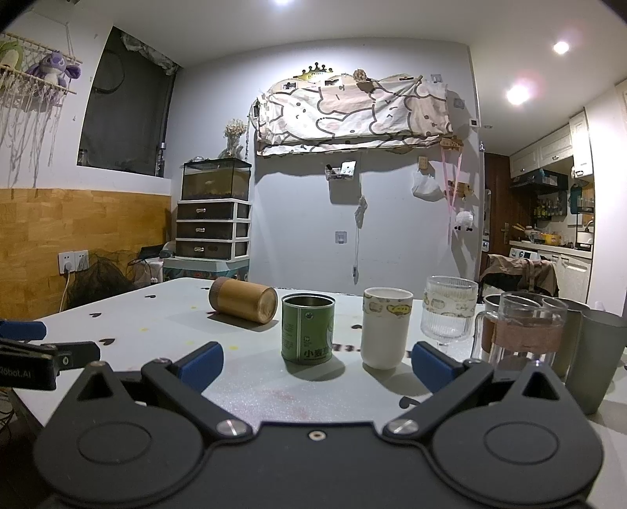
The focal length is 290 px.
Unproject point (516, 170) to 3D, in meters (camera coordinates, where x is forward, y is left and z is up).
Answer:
(2.649, -2.267, 1.173)

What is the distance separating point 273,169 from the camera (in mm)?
1372

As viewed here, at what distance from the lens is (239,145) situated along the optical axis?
1.35 m

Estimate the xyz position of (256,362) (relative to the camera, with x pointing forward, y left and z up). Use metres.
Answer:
(0.370, 0.085, -0.121)

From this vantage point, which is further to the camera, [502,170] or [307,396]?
[502,170]

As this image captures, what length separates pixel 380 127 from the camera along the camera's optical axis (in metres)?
1.19

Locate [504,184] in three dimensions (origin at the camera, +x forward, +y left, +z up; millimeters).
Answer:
(2855, -2204, 1040)

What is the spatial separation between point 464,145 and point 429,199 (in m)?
0.33

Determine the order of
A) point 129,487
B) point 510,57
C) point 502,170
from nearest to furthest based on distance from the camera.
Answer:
point 129,487, point 510,57, point 502,170

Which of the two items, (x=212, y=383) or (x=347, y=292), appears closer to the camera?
(x=212, y=383)

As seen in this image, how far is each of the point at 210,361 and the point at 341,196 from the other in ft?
4.19

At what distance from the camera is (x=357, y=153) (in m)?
1.27

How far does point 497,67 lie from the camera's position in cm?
116.6

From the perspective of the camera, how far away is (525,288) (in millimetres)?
1123

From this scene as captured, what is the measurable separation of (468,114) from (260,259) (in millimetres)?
1270

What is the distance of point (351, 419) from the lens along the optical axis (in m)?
0.26

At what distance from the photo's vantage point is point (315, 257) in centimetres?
139.2

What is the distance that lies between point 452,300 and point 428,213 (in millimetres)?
1020

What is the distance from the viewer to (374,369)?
364 mm

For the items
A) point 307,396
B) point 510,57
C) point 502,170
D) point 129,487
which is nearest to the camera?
point 129,487

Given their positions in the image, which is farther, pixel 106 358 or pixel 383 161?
pixel 383 161

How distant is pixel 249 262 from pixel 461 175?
1.12 meters

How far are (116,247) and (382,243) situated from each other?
4.183 ft
